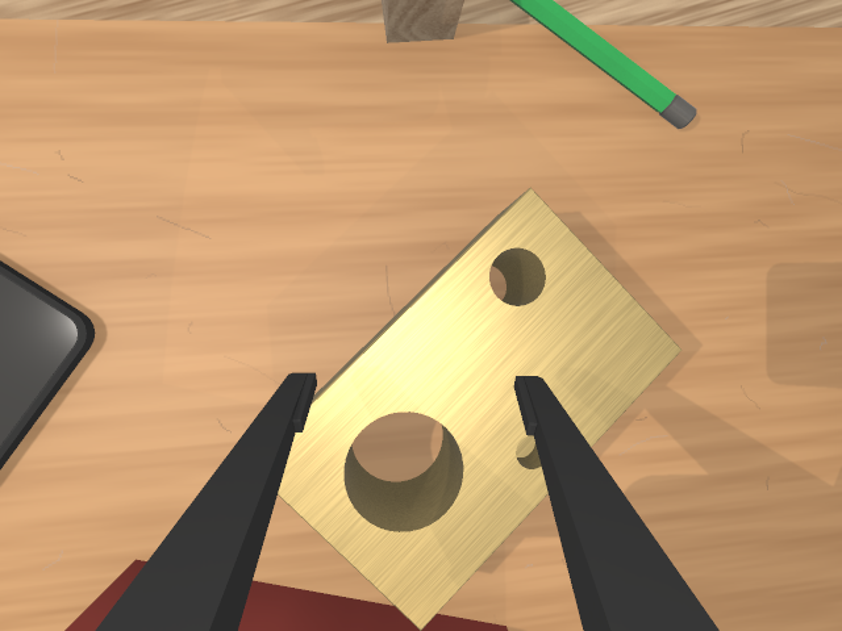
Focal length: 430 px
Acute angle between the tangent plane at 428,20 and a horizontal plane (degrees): 90°
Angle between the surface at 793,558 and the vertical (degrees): 90°
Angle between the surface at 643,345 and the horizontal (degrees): 0°
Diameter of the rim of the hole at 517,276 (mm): 19 mm
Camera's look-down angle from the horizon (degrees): 84°
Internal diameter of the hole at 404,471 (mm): 38 mm
